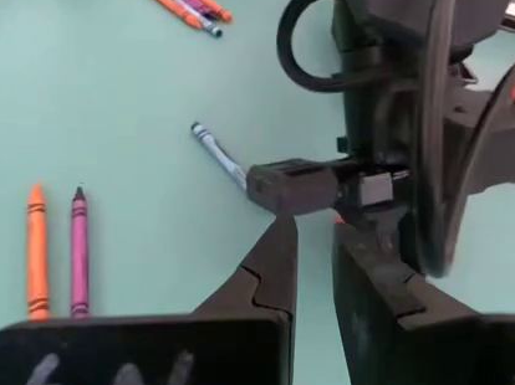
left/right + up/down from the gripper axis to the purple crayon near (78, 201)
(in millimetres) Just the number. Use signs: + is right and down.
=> (-131, 45)
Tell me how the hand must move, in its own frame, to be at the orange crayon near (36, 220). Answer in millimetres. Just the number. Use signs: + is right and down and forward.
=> (-148, 49, 104)
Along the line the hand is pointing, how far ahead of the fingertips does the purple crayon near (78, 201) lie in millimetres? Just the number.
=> 120
